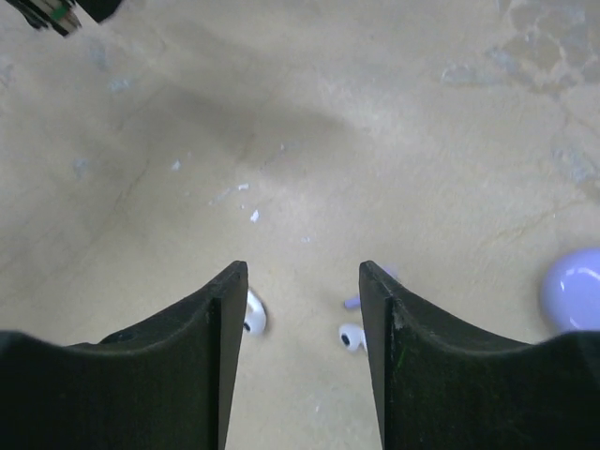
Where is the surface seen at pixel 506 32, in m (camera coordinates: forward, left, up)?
(0.213, -0.118, 0.116)

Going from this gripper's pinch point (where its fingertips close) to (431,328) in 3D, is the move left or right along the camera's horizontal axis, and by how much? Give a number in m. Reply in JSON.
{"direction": "right", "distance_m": 0.029}

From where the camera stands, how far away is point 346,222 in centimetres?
22.3

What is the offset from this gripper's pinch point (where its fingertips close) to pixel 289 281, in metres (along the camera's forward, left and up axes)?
(0.078, 0.009, -0.016)

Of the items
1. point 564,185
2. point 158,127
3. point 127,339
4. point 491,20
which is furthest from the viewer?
point 158,127

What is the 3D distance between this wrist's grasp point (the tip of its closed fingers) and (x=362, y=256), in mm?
77

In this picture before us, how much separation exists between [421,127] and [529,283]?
106 mm

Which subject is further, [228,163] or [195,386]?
[228,163]

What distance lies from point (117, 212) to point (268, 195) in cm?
11.6

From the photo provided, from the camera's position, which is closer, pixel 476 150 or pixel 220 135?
pixel 476 150

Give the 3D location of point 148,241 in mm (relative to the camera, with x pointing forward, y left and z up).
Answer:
(256, 110, -8)

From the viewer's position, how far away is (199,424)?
8.2 cm

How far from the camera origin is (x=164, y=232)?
9.99 inches

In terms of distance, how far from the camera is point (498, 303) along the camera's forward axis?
0.197 metres

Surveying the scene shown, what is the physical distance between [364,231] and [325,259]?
0.029 metres

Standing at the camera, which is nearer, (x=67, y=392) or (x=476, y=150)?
(x=67, y=392)

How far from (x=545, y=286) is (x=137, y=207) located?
10.15 inches

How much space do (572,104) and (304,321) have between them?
0.194 m

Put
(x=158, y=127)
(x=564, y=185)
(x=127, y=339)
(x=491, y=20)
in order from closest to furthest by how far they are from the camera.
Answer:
(x=127, y=339), (x=564, y=185), (x=491, y=20), (x=158, y=127)

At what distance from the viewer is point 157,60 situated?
0.274 m

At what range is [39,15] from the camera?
14.9 cm

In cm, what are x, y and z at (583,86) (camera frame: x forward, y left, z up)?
(20.0, -15.2, 7.9)

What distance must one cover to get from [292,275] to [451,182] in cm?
10.8

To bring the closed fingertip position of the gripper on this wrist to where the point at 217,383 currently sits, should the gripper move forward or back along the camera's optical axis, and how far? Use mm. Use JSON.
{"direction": "back", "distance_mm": 52}

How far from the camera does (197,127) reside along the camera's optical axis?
258mm

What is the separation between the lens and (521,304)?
0.194 metres

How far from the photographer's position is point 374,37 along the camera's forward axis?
0.233m
